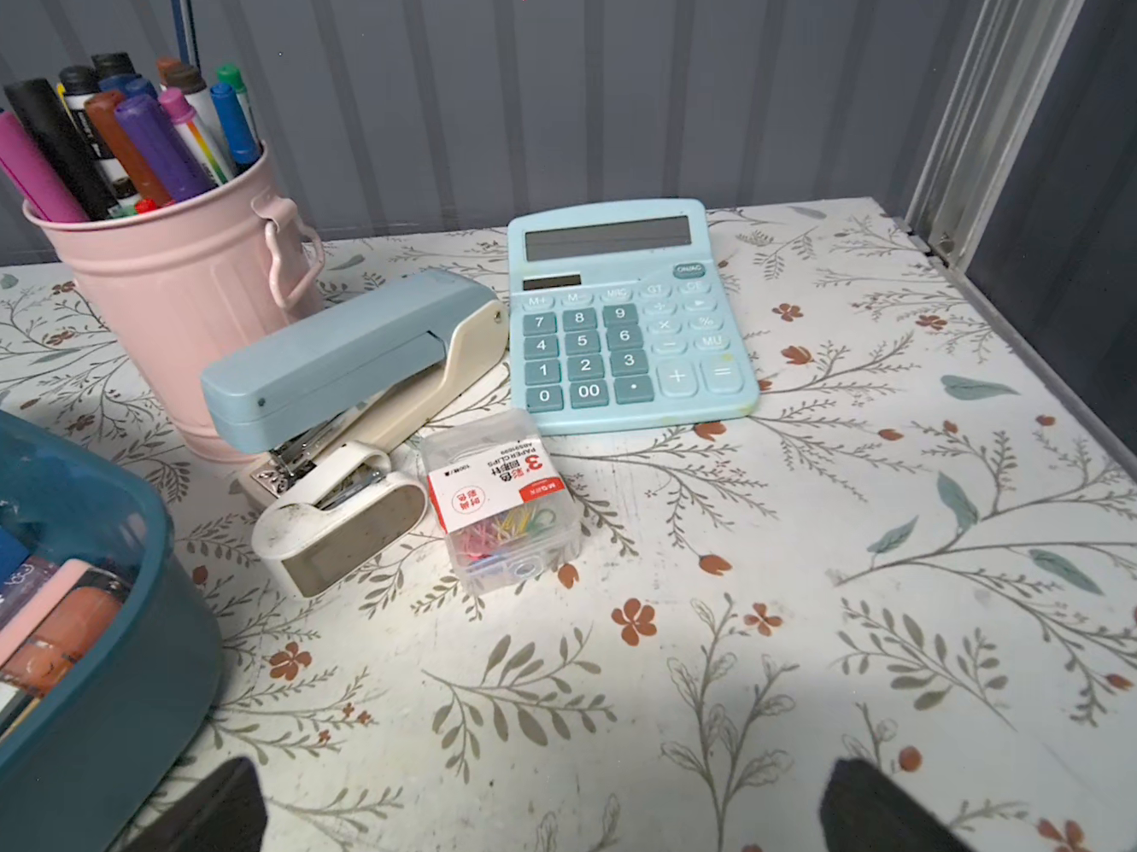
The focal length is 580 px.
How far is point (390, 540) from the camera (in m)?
0.242
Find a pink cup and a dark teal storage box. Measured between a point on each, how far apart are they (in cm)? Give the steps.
Pink cup: at (198, 274), depth ≈ 23.2 cm
Dark teal storage box: at (16, 469), depth ≈ 22.1 cm
Gap in the image plane ≈ 9.7 cm
Depth gap = 23.2 - 22.1 = 1.1 cm
Straight-line distance = √(gap in the image plane² + depth gap²) = √(9.7² + 1.1²) = 9.8 cm
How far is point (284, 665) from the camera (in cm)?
21.1
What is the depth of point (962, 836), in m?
0.160
